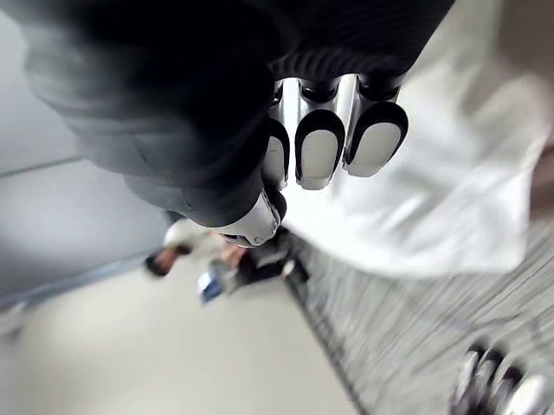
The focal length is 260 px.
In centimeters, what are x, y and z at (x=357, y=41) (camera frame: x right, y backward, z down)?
(2.4, -7.2, -4.9)

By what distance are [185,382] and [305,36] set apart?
6.763 ft

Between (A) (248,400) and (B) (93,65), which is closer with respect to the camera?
(B) (93,65)

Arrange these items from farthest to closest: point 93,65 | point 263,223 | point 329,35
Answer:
point 263,223, point 329,35, point 93,65

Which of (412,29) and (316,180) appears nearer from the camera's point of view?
(412,29)

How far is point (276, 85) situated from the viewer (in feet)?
0.30

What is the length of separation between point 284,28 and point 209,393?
1.98 meters

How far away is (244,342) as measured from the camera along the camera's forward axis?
5.842ft

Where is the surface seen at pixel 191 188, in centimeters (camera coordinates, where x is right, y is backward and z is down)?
(-2.2, -7.4, -0.8)

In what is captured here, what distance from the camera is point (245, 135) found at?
67 millimetres

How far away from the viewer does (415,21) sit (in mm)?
73

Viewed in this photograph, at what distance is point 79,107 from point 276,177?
76mm

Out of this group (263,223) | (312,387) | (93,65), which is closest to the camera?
(93,65)

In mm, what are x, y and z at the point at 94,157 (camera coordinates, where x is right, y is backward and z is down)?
(-51, -75, -17)

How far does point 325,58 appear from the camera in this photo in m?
0.08

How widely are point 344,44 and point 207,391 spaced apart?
6.506 feet

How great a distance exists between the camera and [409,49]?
0.276 feet

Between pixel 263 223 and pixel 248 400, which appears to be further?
pixel 248 400

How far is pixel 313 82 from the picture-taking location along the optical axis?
9.9cm

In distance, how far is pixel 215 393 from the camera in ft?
5.30

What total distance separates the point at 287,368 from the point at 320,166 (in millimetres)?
1687

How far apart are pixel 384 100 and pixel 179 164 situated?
0.272 ft

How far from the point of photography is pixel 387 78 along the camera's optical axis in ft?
0.32
